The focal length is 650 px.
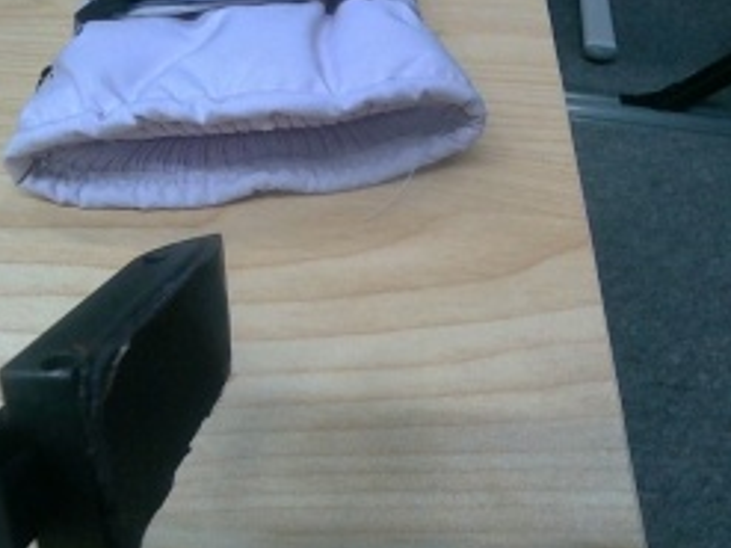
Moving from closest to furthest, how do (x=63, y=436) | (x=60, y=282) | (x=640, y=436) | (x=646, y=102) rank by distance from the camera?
(x=63, y=436)
(x=60, y=282)
(x=640, y=436)
(x=646, y=102)

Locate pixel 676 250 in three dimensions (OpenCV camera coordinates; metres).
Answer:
(0.496, -0.037, 0.984)

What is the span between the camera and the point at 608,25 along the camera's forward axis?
1388 millimetres

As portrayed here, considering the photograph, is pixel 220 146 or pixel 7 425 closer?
pixel 7 425

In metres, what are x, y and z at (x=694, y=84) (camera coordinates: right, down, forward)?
(0.626, -0.361, 1.154)

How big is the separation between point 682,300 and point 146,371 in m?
0.98

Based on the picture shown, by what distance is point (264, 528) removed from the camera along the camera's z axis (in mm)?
119

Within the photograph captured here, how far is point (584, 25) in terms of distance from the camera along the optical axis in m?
1.41

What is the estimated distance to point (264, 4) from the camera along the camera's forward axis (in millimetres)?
181

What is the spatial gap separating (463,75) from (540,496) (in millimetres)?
104

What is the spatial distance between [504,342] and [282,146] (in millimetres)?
75

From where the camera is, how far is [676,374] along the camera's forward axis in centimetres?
83.7

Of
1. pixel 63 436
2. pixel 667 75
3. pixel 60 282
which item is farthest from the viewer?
pixel 667 75

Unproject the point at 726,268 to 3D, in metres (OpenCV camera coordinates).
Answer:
(0.568, -0.008, 0.961)

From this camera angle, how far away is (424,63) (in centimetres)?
16.4

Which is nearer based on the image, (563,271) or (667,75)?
(563,271)

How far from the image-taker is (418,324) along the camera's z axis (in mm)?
148

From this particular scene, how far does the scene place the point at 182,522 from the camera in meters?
0.12

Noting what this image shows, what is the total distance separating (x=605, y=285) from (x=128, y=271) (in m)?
0.93

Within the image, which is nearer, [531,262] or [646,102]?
[531,262]

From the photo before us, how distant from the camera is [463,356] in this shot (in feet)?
0.47

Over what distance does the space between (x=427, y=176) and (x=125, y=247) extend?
3.21 inches

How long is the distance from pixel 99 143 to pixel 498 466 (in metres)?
0.12
